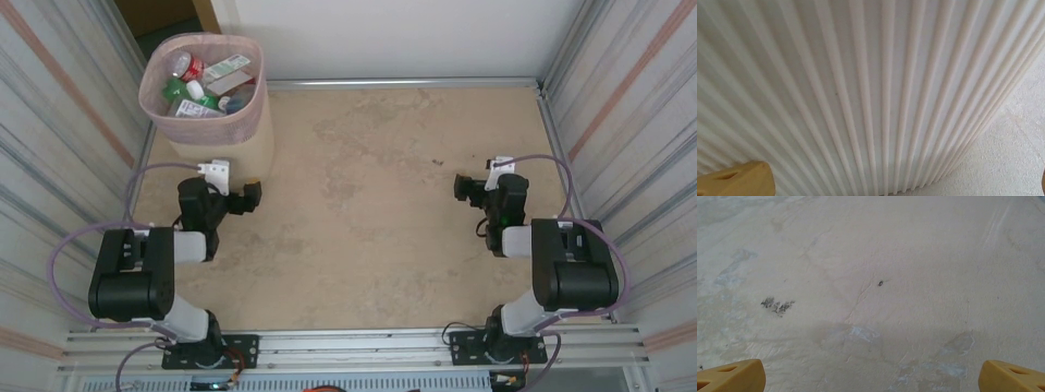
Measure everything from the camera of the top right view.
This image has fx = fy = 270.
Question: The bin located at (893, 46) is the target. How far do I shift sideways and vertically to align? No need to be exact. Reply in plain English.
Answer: Aligning the claw with the bin located at (893, 46) in the gripper's frame takes 3 mm to the left and 49 mm up.

